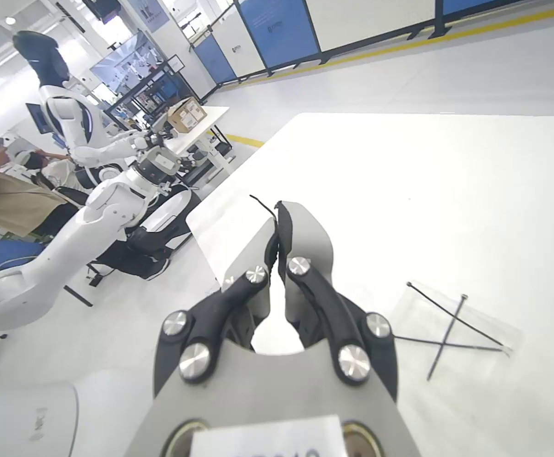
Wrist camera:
the spot at pixel column 190, row 10 distance from lens (meters) = 4.31
point-to-point distance the spot at pixel column 347, row 17–the spot at pixel column 162, row 55 (meters) = 4.28
larger camera distance the spot at pixel column 73, row 142 or the spot at pixel column 347, row 17 = spot at pixel column 347, row 17
camera depth of the spot at pixel column 324, row 76 (meters) = 2.37
which farther the spot at pixel column 162, row 55 vs the spot at pixel column 513, row 403 = spot at pixel column 162, row 55
distance from camera to the spot at pixel column 53, row 92 (meters) = 1.15
